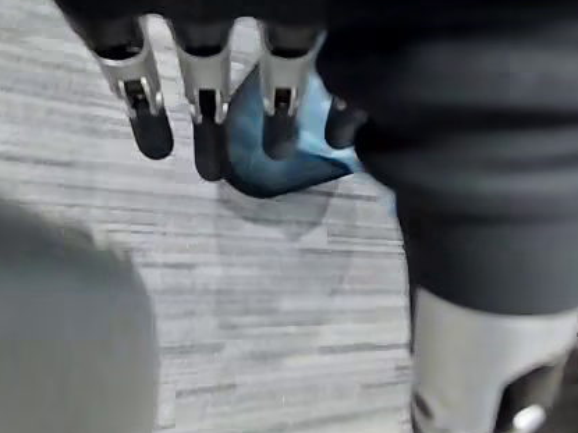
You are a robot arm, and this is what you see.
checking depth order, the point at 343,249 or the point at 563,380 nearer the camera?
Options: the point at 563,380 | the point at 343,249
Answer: the point at 343,249
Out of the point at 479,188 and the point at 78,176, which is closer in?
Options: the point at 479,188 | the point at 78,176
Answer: the point at 479,188
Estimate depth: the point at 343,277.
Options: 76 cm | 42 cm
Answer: 76 cm
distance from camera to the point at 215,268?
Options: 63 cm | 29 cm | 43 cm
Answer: 63 cm
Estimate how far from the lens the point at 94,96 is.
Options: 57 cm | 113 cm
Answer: 57 cm
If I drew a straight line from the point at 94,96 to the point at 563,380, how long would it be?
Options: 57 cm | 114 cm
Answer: 114 cm
